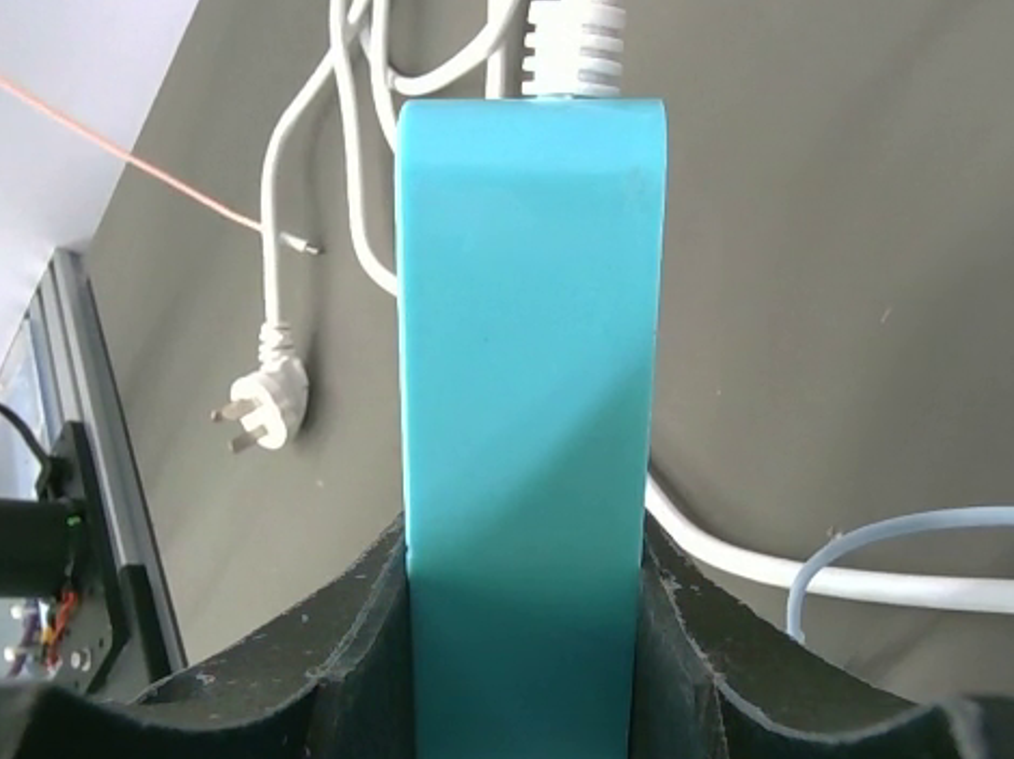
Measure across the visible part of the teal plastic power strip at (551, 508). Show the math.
Actual span: about 3.0 cm
Edge pixels: (404, 508), (643, 508)
Span in the image = 643 - 404 = 239 px
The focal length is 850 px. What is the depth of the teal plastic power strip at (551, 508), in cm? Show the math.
Distance from the camera = focal length * actual span / span in the image = 850 * 3.0 / 239 = 10.7 cm
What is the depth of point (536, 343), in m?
0.099
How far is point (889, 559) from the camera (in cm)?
20.3
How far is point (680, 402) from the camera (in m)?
0.252
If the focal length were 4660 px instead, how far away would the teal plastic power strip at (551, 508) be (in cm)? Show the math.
Distance from the camera = focal length * actual span / span in the image = 4660 * 3.0 / 239 = 58.5 cm
